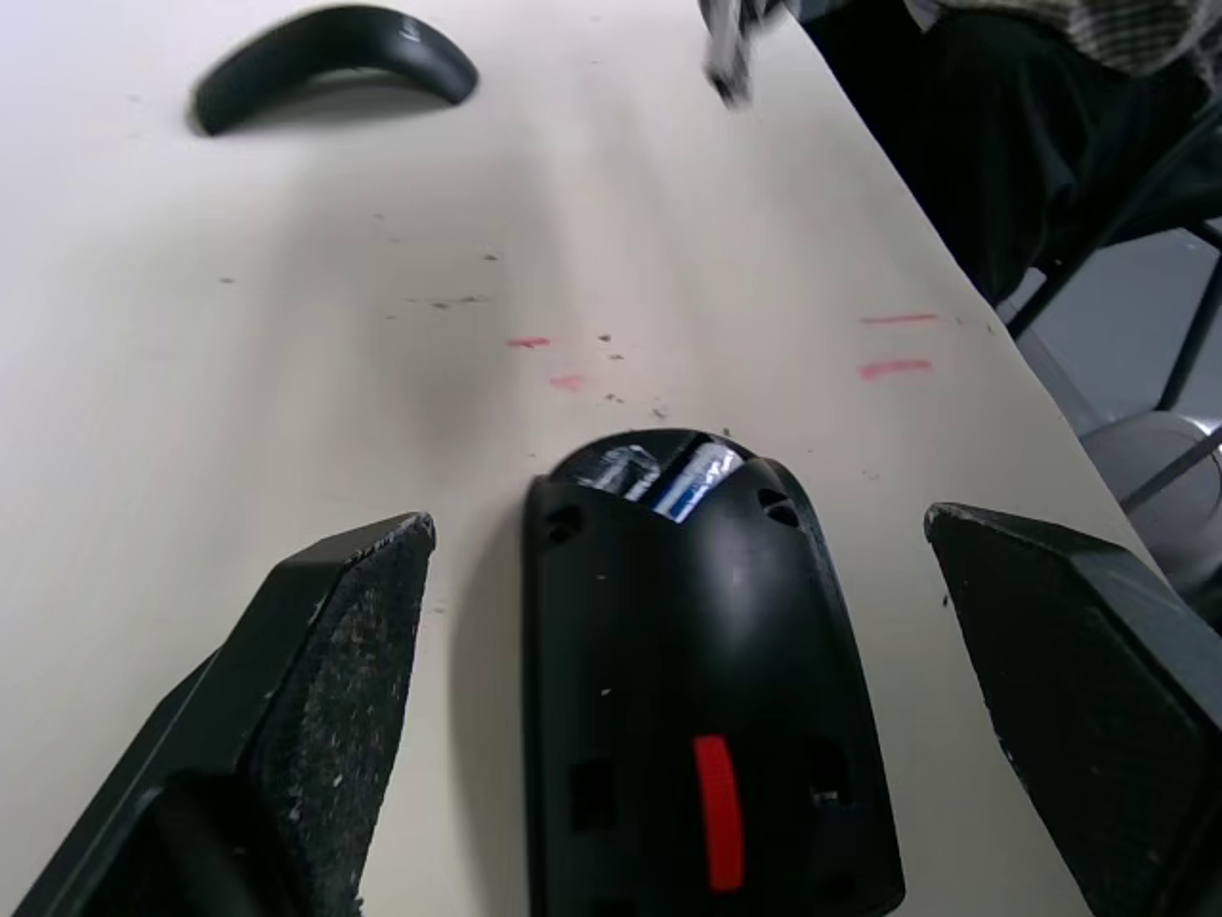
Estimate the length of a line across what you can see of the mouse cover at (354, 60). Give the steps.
True span ≈ 10.3 cm
Edges: (198, 80), (458, 47)
Span in pixels = √((458 − 198)² + (80 − 47)²) = 262 px
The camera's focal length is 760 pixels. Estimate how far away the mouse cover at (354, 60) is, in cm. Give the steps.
Distance from the camera = focal length × true span ÷ span in pixels = 760 × 10.3 ÷ 262 = 29.9 cm
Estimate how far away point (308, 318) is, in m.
0.21
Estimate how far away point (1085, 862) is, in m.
0.07
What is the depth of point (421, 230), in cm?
24.1
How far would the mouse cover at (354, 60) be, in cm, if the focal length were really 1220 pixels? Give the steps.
Distance from the camera = focal length × true span ÷ span in pixels = 1220 × 10.3 ÷ 262 = 48.0 cm
